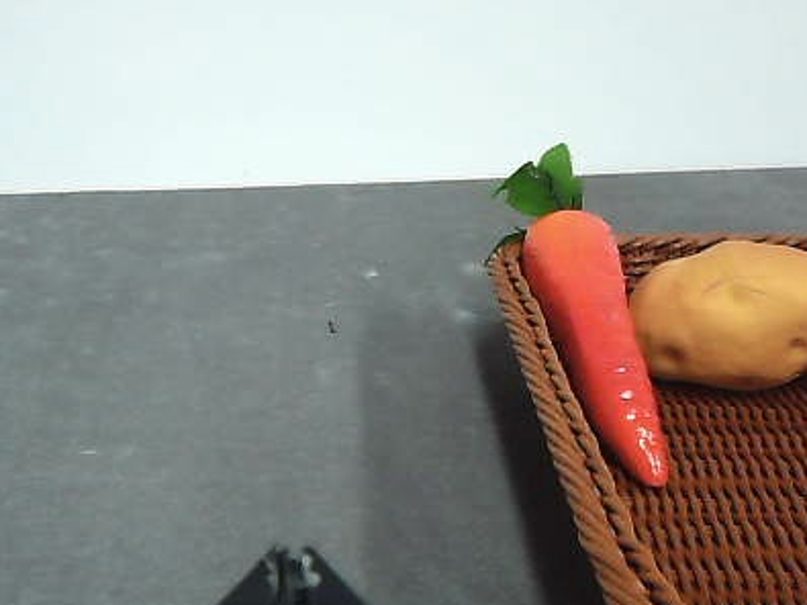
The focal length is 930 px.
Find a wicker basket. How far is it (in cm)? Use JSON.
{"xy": [763, 579], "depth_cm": 31.1}
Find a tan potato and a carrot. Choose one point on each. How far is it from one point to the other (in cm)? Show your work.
Tan potato: at (740, 313), depth ≈ 39.3 cm
Carrot: at (568, 252), depth ≈ 42.2 cm
Offset in the image plane ≈ 7.0 cm
Depth offset = 42.2 − 39.3 = 2.9 cm
Distance = √(offset in the image plane² + depth offset²) = √(7.0² + 2.9²) = 7.6 cm
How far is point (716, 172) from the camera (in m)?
0.761
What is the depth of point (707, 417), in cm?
40.1
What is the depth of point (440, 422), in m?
0.427
